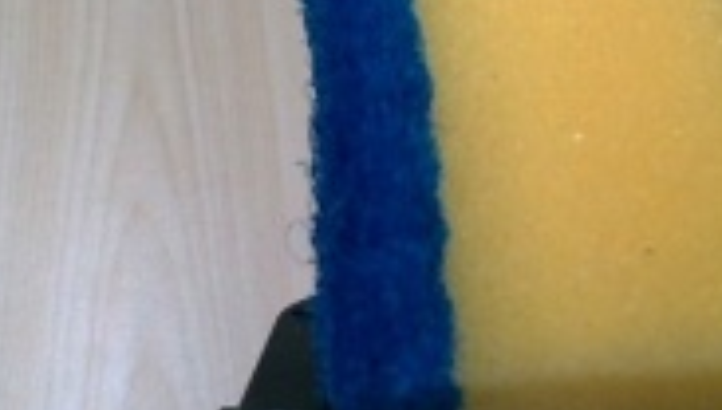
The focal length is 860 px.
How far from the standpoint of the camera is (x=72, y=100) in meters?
0.251

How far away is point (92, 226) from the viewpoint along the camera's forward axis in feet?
0.749

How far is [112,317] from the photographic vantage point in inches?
8.43

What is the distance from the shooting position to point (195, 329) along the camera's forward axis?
0.210 m

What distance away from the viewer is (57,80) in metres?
0.256

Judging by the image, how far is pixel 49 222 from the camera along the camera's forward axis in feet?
0.756

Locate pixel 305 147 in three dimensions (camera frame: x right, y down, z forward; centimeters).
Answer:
(-1.5, -1.5, 24.2)

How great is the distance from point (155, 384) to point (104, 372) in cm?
1.3

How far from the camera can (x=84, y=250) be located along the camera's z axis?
22.5 cm

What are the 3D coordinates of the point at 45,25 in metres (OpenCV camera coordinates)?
(-0.093, -0.053, 0.268)

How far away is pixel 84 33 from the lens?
26.5cm

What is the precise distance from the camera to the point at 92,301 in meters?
0.217

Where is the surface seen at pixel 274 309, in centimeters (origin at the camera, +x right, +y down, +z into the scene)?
(-2.1, 2.6, 21.2)
